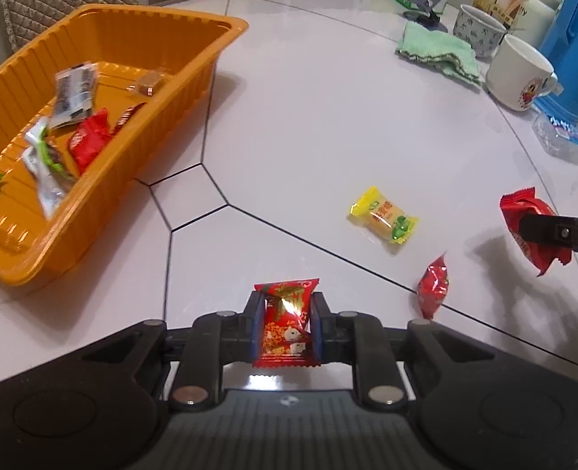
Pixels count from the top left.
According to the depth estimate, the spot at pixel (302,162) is 261 mm from the camera.
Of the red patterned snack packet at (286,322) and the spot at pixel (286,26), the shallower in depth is the red patterned snack packet at (286,322).
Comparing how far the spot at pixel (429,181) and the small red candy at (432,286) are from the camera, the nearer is the small red candy at (432,286).
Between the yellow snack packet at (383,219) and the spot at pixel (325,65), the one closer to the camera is the yellow snack packet at (383,219).
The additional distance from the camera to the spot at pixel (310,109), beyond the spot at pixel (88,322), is 119 mm.
